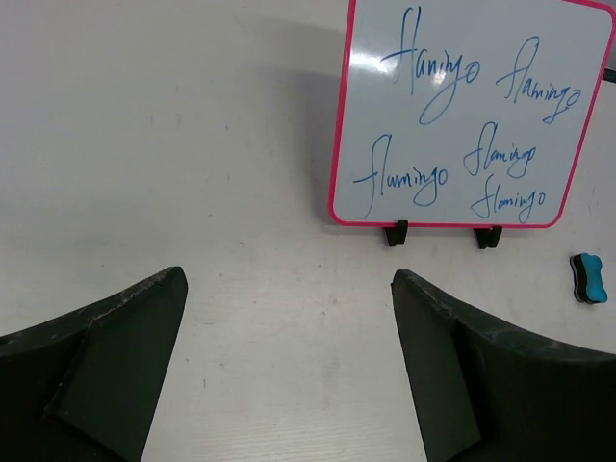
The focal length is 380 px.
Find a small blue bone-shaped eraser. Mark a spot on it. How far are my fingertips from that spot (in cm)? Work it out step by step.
Where the fingertips would meet: pixel (287, 277), depth ≈ 14.9 cm
Small blue bone-shaped eraser: pixel (587, 265), depth ≈ 54.7 cm
Ahead = object depth - fingertip depth = 54.7 - 14.9 = 39.8 cm
Right of the fingertips ≈ 42.5 cm
Down from the fingertips ≈ 2.8 cm
Distance = √(ahead² + right² + down²) = √(39.8² + 42.5² + 2.8²) = 58.3 cm
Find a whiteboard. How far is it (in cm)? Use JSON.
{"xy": [467, 96], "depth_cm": 43.3}
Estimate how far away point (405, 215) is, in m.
0.46
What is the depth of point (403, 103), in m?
0.42
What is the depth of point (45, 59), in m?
0.43
